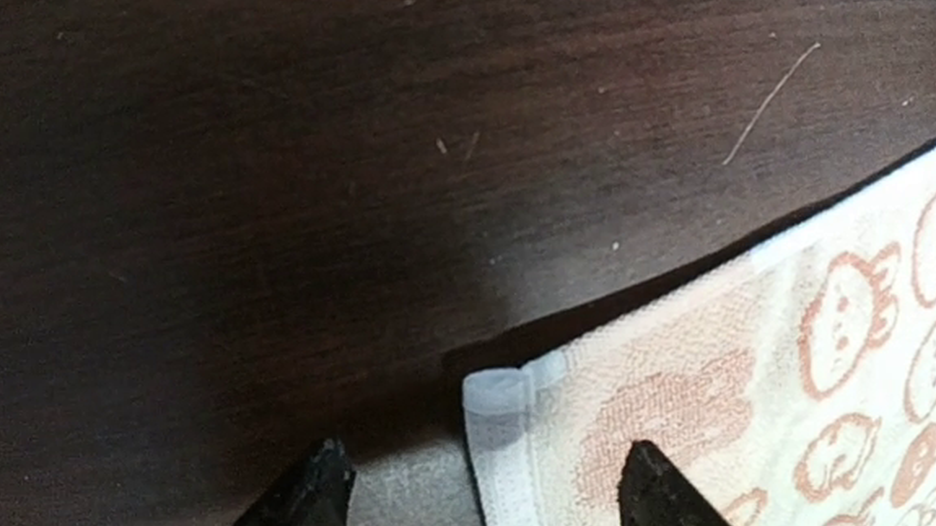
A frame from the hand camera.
The along-axis distance from the fingertips to the towel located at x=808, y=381 works out to 5 centimetres.
The lateral offset of the towel from the gripper fingertips is 10 centimetres right.
